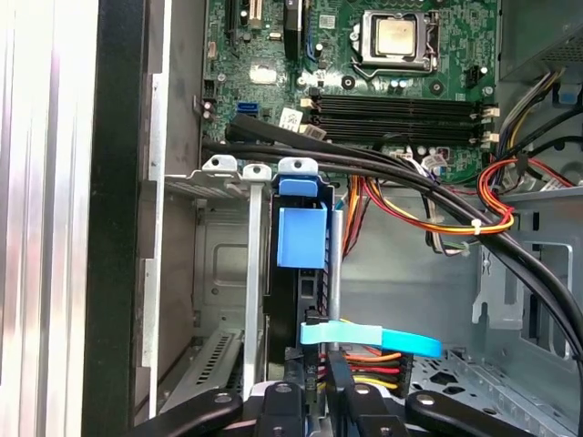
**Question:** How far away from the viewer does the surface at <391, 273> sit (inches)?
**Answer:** 12 in

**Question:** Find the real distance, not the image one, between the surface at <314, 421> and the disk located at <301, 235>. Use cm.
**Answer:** 8 cm

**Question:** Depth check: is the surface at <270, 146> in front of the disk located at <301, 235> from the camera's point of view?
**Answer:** nope

